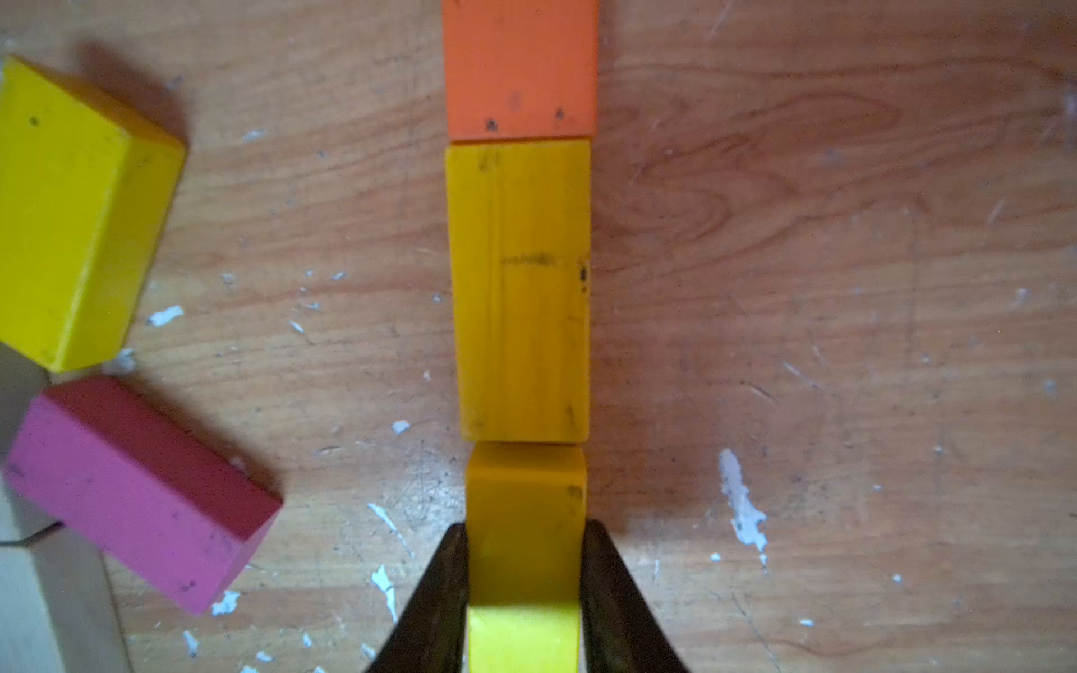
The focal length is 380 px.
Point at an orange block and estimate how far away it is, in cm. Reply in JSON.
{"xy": [521, 47], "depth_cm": 6.9}
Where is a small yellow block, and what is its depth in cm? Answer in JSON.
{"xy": [525, 480], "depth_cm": 8.2}
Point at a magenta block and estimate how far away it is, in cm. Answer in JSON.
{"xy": [106, 466], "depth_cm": 9.5}
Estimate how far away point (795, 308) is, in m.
0.090
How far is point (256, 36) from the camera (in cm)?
8.8
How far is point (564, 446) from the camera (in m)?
0.087
